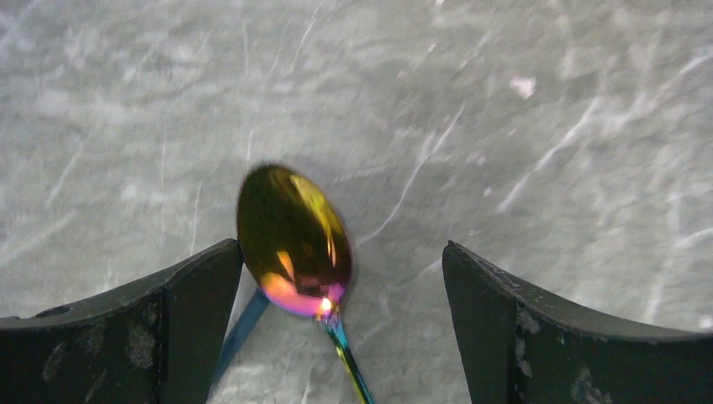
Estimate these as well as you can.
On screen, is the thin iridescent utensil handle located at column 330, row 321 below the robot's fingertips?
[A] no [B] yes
B
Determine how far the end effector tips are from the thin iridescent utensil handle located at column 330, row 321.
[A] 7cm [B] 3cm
B
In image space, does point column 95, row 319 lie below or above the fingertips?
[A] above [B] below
B
